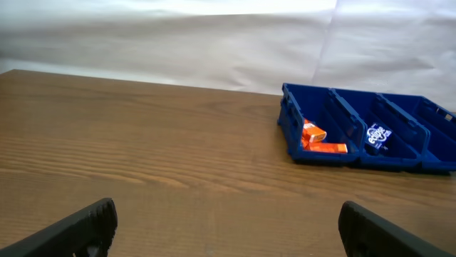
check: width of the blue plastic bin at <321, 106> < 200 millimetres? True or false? true
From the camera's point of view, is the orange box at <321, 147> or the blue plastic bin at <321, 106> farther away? It's the blue plastic bin.
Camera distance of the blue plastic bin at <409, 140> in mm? The camera is 374 millimetres from the blue plastic bin at <409, 140>.
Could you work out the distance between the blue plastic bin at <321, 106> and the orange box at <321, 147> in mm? About 133 millimetres.
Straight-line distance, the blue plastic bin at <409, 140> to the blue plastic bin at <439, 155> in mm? About 105 millimetres.
